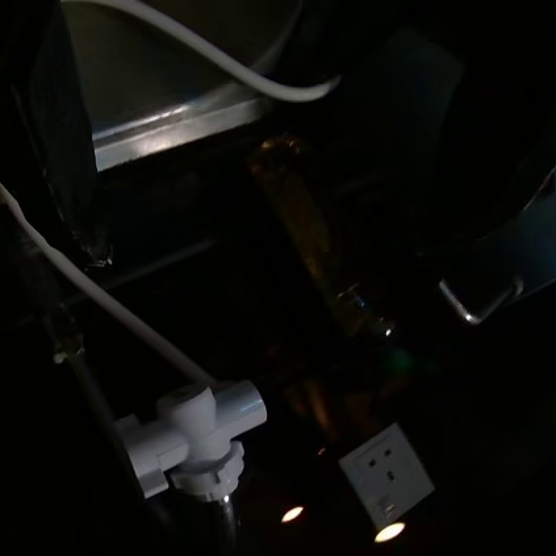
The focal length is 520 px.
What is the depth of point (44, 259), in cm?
42.3
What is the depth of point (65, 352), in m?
0.416
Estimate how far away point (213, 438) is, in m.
0.287
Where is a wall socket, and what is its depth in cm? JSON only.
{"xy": [389, 479], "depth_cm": 53.0}
